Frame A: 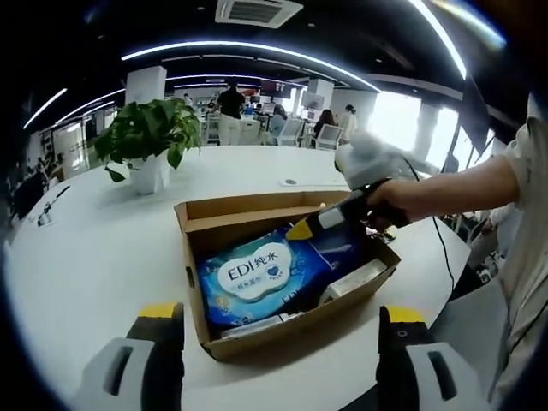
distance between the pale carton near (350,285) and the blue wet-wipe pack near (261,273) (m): 0.126
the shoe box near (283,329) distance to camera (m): 0.175
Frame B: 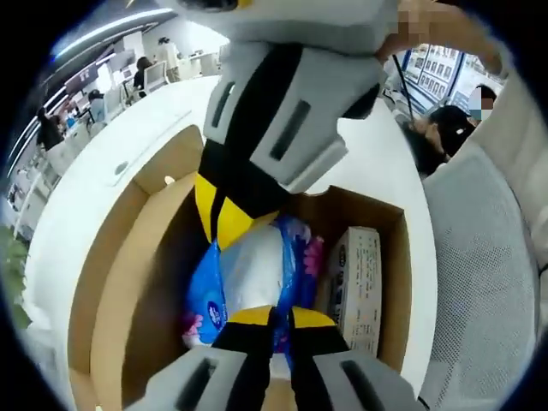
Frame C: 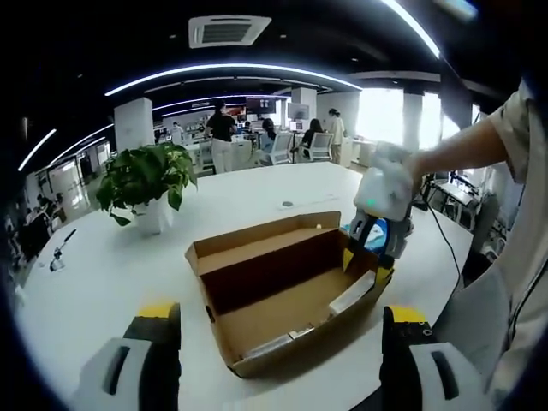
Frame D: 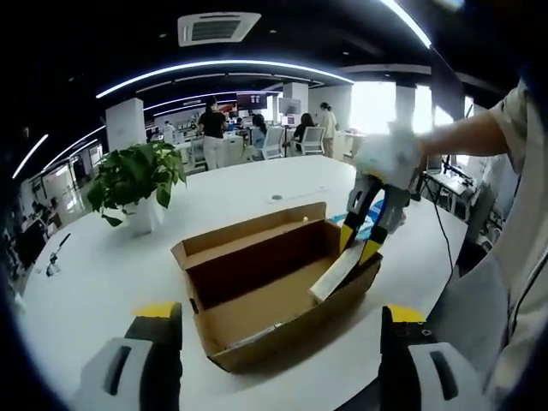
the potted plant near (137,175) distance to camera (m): 0.340
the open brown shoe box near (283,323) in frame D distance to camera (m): 0.178
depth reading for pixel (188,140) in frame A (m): 0.466
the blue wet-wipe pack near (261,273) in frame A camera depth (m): 0.247
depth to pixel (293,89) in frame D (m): 4.690
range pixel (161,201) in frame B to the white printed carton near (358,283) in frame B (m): 0.174
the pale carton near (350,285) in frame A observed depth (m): 0.222
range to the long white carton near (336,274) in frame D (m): 0.254
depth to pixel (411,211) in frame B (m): 0.228
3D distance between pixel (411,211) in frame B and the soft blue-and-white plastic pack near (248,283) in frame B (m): 0.257
